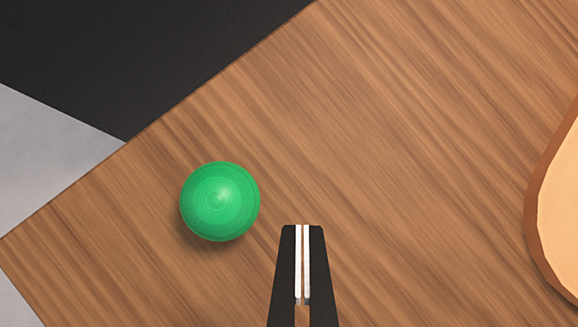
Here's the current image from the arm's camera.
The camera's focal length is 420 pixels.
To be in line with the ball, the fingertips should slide 3.9cm left.
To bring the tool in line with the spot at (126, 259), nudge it left.
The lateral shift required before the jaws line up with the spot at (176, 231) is 7.1cm left.
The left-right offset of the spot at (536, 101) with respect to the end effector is 14.8cm right.
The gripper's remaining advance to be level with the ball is 5.1cm.
